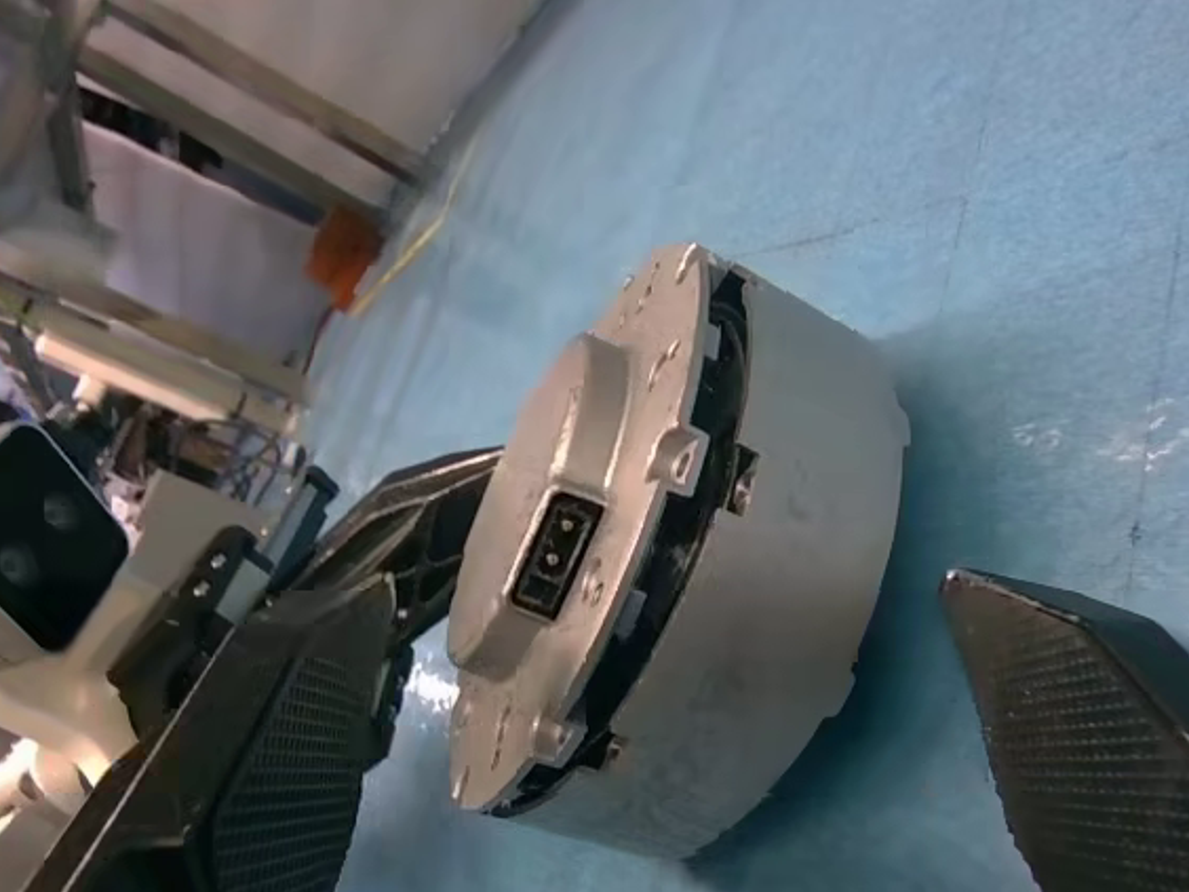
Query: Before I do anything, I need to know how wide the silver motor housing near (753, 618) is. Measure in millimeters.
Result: 64 mm.
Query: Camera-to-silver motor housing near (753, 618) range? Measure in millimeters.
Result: 105 mm.
